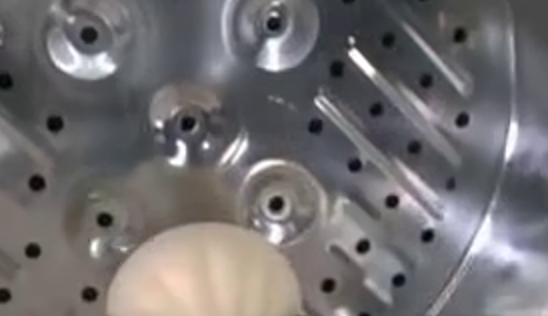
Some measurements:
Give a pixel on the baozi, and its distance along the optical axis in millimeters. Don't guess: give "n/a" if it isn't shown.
(207, 303), 226 mm
